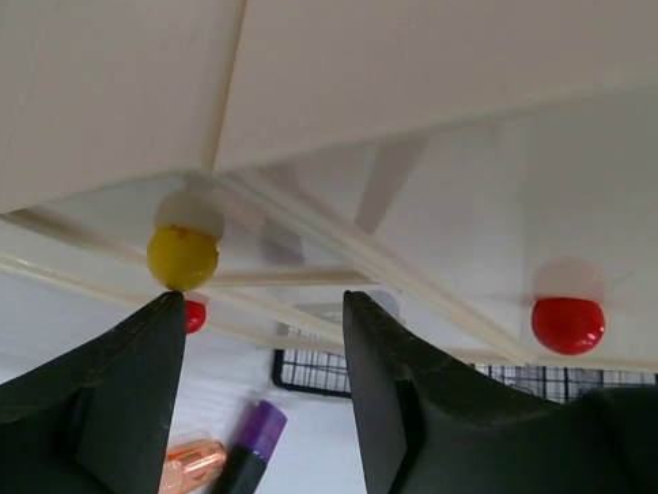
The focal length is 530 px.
**Question:** Would the centre of the photo get closer to the bottle at (x=193, y=463) if the bottle at (x=193, y=463) were nudged slightly leftward?
**Answer:** no

**Question:** If the centre marker had to be moved to sit on the bottle at (x=193, y=463), should the marker go right or left?
**Answer:** left

